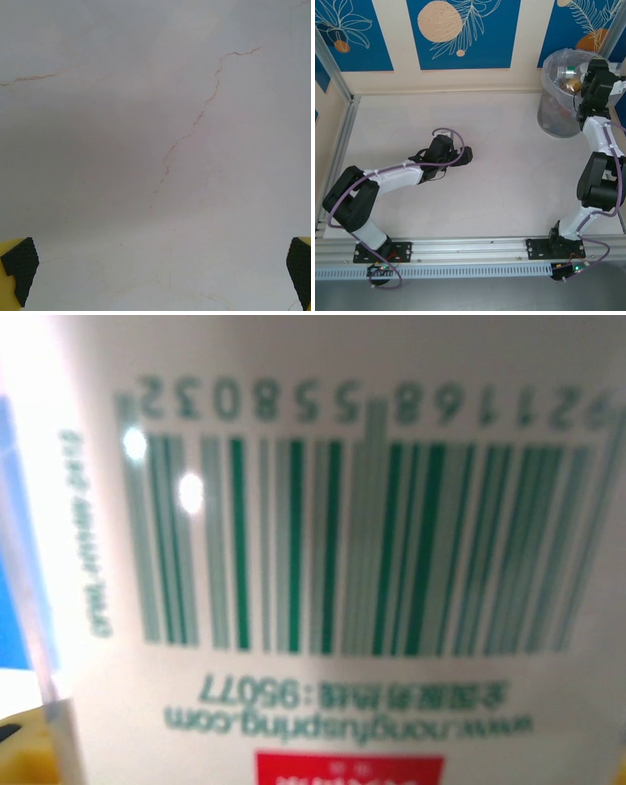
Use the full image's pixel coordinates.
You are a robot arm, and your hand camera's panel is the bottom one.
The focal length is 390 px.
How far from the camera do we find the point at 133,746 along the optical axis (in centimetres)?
5.1

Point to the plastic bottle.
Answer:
(323,550)

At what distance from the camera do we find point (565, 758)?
2.00 inches

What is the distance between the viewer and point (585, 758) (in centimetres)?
5.1

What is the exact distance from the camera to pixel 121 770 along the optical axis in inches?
2.09

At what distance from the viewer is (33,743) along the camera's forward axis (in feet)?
0.20

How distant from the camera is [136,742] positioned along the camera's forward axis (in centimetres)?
5.1

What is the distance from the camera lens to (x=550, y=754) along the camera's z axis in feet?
0.17
